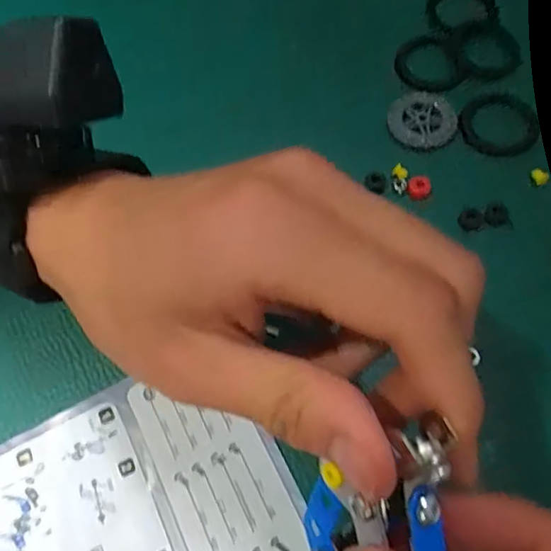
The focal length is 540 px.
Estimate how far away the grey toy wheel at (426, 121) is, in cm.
27.3
